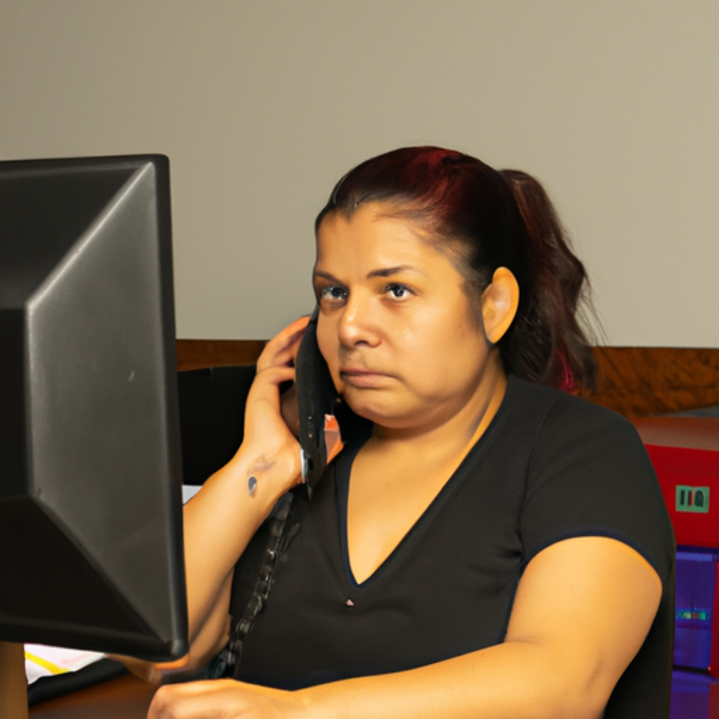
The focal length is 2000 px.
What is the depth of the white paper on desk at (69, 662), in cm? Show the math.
Endpoints: (25, 660), (105, 656)
Real size ~ 6.5 cm
Apparent size = sqrt((105 - 25)**2 + (660 - 656)**2) = 80 px
Depth = focal length * real size / apparent size = 2000 * 6.5 / 80 = 162.5 cm
